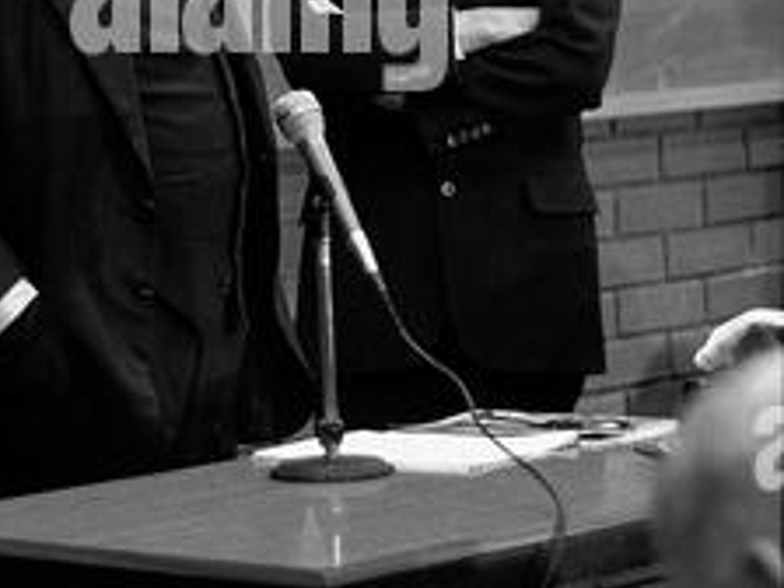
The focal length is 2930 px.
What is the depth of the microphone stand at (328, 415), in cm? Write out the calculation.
Edges: (325, 197), (284, 484)
Physical span parallel to the image plane ~ 31.5 cm
Span in the image = sqrt((325 - 284)**2 + (484 - 197)**2) = 290 px
Depth = focal length * physical span / span in the image = 2930 * 31.5 / 290 = 318.3 cm
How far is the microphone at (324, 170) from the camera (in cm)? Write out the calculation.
Edges: (303, 90), (380, 295)
Physical span parallel to the image plane ~ 22.5 cm
Span in the image = sqrt((380 - 303)**2 + (295 - 90)**2) = 219 px
Depth = focal length * physical span / span in the image = 2930 * 22.5 / 219 = 301.0 cm
